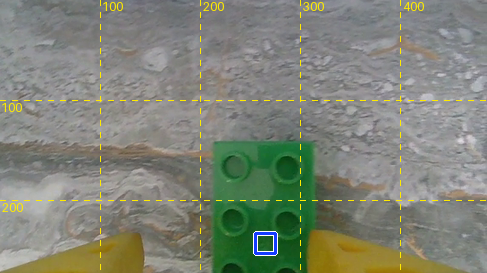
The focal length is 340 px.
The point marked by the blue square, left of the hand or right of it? right
